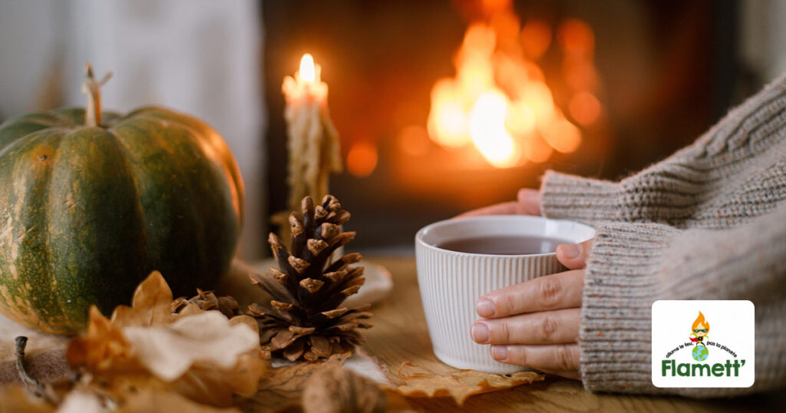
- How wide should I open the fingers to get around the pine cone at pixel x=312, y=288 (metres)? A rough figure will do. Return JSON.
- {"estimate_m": 0.07}
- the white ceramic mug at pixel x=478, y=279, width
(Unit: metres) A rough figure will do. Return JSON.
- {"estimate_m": 0.09}
